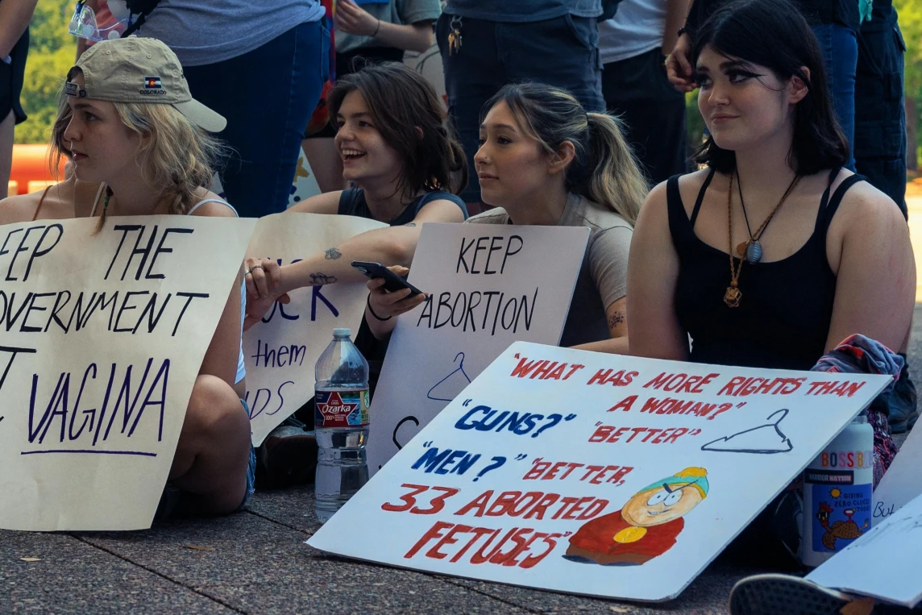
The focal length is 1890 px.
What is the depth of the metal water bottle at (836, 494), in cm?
342.4
